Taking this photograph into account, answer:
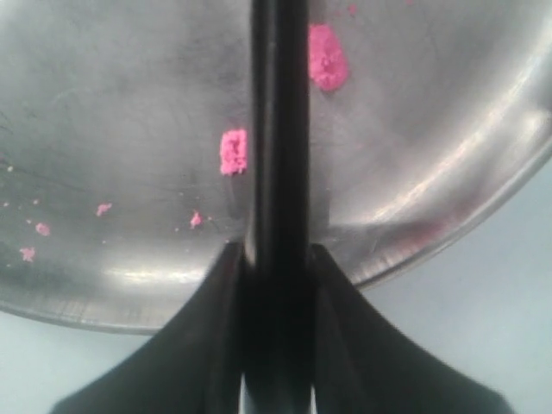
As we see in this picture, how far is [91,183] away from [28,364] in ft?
0.250

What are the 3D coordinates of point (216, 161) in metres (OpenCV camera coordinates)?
(-0.018, -0.008, 0.134)

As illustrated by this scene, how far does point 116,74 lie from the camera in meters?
0.127

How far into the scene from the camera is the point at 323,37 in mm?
126

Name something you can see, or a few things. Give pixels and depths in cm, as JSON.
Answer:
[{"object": "black knife", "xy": [278, 129], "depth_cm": 10.9}]

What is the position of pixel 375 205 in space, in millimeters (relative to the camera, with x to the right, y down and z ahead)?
(33, 6, 138)

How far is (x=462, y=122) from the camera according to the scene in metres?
0.133

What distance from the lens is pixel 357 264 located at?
0.464 ft

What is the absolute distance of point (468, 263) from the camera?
0.150 metres

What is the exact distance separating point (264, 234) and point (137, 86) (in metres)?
0.060

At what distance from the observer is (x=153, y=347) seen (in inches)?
2.86

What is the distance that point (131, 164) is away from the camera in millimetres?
134

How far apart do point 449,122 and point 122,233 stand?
0.110 metres

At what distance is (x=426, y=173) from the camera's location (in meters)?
0.136

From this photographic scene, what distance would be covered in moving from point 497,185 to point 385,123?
0.041m

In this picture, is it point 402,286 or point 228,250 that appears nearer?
point 228,250
